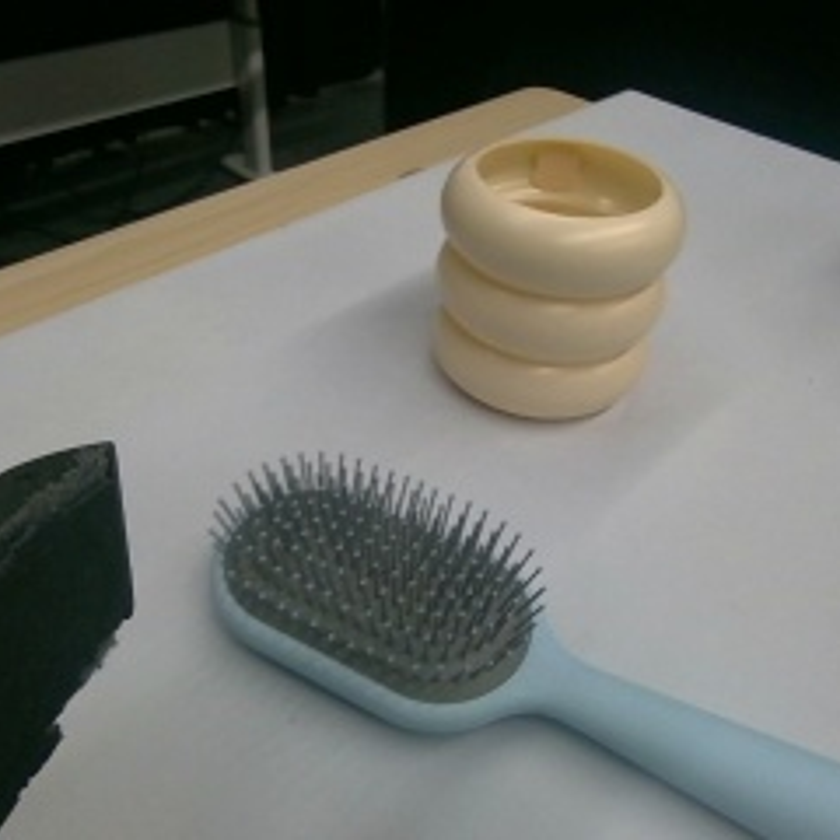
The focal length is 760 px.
how far away is the hairbrush from the camera in this shot
Answer in centimeters.
24.7 centimeters.
the cream holder seen at (540, 253), width
Answer in centimeters.
9.4 centimeters.
Of the two, the cream holder seen at (540, 253) and the handle, which one is farther back?
The cream holder.
In three-dimensional space, how far apart are the cream holder seen at (540, 253) and the handle seen at (782, 792) in centimeters?
19.4 centimeters.
